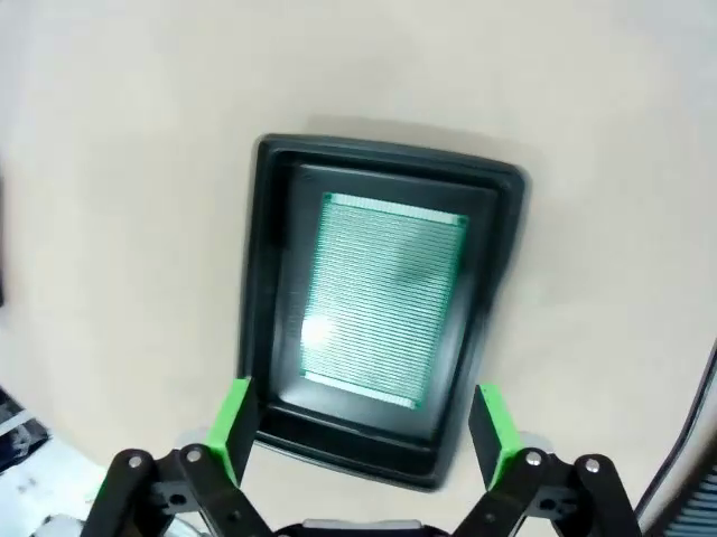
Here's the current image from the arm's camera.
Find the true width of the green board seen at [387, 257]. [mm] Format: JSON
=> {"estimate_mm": 81}
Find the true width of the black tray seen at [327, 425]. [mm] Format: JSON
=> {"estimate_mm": 131}
